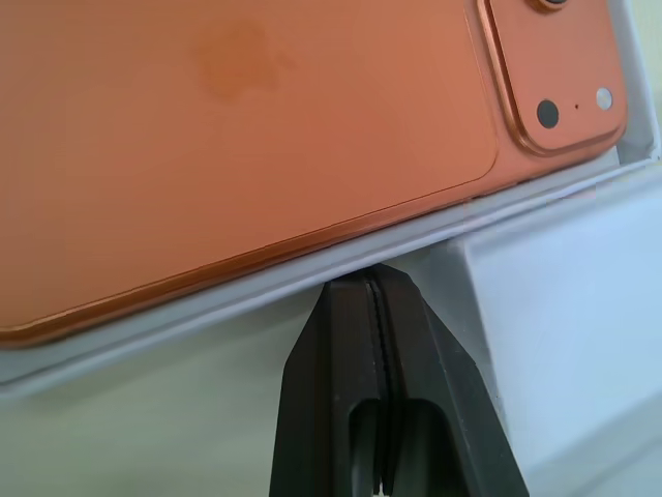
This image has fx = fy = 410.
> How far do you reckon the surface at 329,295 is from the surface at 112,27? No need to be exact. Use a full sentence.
Going straight from the surface at 329,295 to the surface at 112,27 covers 61 millimeters.
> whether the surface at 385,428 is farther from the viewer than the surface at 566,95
nope
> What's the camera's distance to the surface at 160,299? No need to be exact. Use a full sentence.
Relative to the camera, the surface at 160,299 sits at a depth of 71 millimeters.
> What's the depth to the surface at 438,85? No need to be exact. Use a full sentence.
The surface at 438,85 appears at a camera distance of 86 millimeters.
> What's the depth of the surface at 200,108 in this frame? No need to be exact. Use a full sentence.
The estimated depth of the surface at 200,108 from the camera is 73 millimeters.
